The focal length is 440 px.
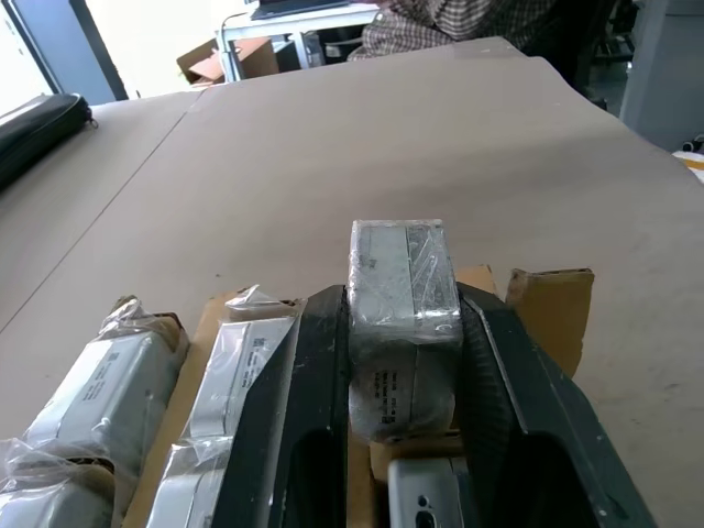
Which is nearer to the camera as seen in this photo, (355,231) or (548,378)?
(548,378)

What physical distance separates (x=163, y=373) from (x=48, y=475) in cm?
3.9

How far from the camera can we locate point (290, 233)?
0.829ft

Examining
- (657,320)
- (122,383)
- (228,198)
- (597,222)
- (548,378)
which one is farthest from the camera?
(228,198)

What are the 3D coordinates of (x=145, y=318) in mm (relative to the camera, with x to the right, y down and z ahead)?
(-68, 16, 143)

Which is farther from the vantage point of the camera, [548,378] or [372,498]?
[372,498]

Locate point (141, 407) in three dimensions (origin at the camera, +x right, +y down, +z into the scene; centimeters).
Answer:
(-6.0, 3.9, 12.3)

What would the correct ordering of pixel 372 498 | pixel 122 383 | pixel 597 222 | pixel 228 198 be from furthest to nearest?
pixel 228 198
pixel 597 222
pixel 122 383
pixel 372 498

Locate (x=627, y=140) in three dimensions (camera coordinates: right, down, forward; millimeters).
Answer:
(175, -83, 272)

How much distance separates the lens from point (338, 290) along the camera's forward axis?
0.091 metres

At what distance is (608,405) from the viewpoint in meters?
0.139

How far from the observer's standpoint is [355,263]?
9.1cm

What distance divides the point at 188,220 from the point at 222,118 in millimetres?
210

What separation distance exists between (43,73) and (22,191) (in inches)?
42.87

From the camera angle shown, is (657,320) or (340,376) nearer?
(340,376)

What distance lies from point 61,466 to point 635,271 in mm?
213

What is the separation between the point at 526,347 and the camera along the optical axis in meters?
0.070

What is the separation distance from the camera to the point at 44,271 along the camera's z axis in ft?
0.882

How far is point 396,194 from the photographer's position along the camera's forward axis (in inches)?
10.55

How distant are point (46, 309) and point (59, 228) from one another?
0.102 meters

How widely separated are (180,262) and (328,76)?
1.149 feet

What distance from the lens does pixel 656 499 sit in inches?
4.56

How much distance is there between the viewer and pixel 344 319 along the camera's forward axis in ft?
0.268
